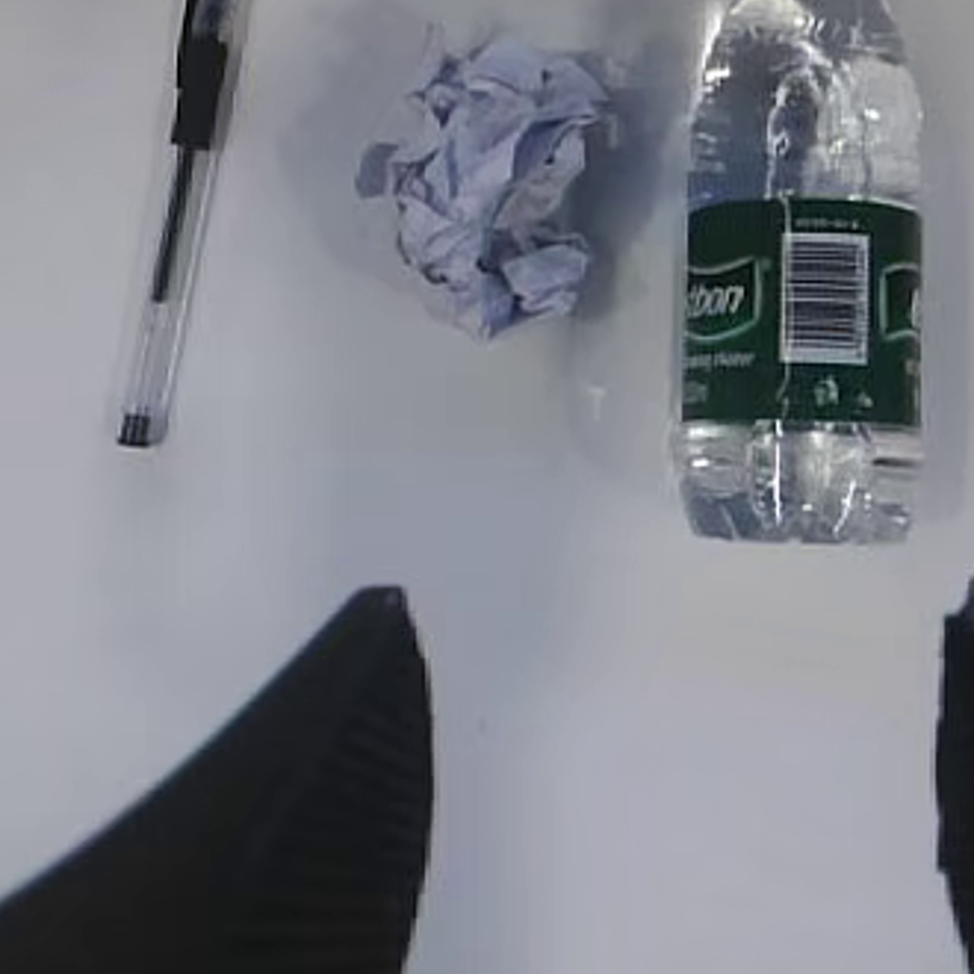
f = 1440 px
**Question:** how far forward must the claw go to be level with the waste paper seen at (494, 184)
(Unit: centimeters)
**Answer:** Approx. 22.6 cm.

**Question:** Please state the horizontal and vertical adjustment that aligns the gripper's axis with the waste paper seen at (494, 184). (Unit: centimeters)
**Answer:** Left: 3.8 cm, down: 3.9 cm.

